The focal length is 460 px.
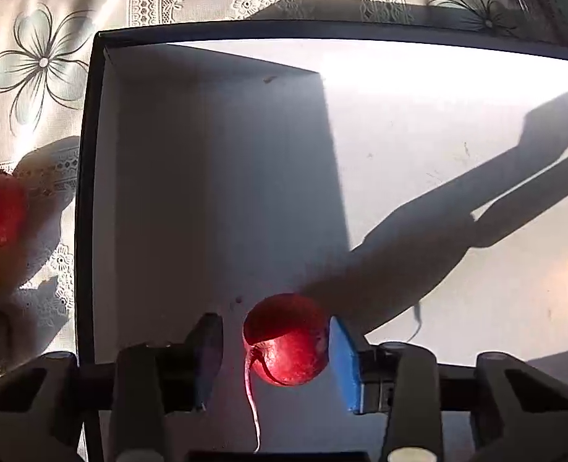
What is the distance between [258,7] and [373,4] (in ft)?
0.203

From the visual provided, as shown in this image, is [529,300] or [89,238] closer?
[89,238]

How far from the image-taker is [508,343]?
7.87 inches

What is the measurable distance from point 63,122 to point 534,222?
25.2 centimetres

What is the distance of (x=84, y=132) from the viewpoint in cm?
16.3

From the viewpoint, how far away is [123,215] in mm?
196

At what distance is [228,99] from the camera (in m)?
0.211

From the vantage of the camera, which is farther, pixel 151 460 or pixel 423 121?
pixel 423 121

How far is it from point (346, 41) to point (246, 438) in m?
0.177

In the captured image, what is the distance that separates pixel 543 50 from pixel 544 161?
0.061 metres

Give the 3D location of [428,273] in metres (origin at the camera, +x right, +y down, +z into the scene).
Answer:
(0.066, 0.020, 0.205)

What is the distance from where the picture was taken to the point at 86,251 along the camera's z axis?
156 millimetres

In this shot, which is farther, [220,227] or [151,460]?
[220,227]

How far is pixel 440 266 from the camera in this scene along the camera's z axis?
8.11 inches

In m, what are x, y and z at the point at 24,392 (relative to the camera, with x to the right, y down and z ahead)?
(-0.052, 0.033, 0.079)

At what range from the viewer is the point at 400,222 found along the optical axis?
20.9cm

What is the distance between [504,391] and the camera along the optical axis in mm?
78

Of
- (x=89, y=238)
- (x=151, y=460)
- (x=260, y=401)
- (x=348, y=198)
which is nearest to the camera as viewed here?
(x=151, y=460)

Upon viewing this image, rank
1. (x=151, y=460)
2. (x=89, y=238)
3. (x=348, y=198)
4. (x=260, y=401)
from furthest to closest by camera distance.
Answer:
(x=348, y=198)
(x=260, y=401)
(x=89, y=238)
(x=151, y=460)

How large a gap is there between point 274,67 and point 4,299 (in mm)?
184

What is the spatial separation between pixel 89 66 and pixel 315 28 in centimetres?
9.7

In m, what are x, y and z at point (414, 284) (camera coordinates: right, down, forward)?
(0.059, 0.024, 0.203)

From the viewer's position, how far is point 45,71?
0.220 metres
